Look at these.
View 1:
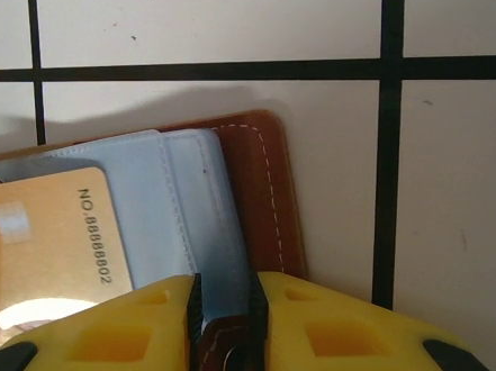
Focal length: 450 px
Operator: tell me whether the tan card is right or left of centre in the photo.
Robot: left
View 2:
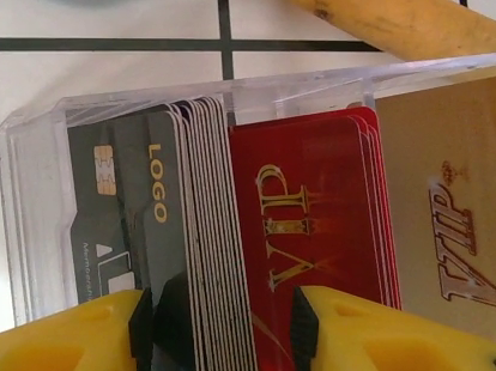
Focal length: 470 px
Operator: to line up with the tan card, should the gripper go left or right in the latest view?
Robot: right
